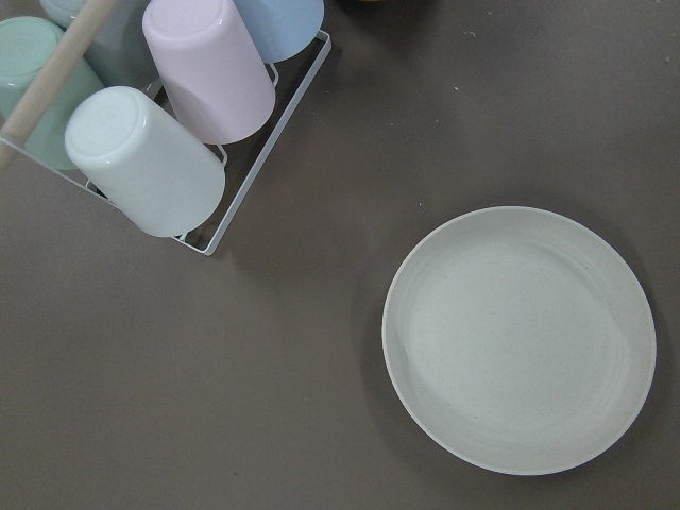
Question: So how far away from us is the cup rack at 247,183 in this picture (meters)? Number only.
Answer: 0.434

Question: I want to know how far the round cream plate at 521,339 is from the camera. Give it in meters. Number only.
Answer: 0.390

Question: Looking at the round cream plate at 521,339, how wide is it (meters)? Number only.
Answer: 0.201

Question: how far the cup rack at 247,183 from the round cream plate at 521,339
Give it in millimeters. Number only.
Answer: 263

